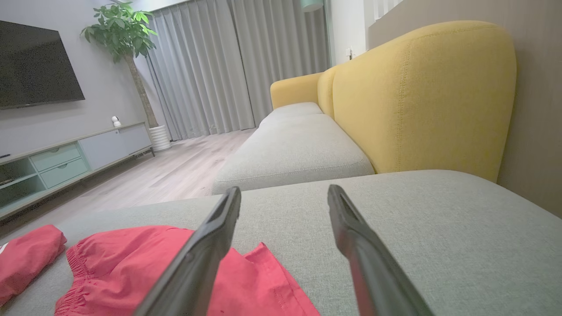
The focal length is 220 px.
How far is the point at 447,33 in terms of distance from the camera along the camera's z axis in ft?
1.590

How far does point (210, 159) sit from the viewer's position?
91.59 inches

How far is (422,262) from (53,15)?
374.1cm

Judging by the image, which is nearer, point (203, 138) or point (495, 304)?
point (495, 304)

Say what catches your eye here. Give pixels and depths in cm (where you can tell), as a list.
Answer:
- potted tree [127,31]: 275.6 cm
- wall TV [35,66]
- low sideboard [66,158]: 189.9 cm

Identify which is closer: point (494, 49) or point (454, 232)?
point (454, 232)

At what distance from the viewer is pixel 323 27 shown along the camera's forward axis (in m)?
3.296

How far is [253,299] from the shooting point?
22.3 centimetres

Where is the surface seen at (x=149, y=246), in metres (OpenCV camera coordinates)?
(-0.169, 0.091, 0.276)

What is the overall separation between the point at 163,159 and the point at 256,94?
6.143ft

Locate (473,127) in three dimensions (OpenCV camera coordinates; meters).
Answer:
(0.485, -0.121, 0.530)

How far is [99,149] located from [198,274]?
2.867 metres

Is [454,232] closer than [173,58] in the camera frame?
Yes

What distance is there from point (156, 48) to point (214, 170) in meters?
3.017

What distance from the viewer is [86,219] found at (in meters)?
0.538

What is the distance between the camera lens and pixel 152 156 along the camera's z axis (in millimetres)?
3070

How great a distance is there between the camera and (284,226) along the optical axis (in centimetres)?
34.4

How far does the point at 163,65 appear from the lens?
365.2 centimetres
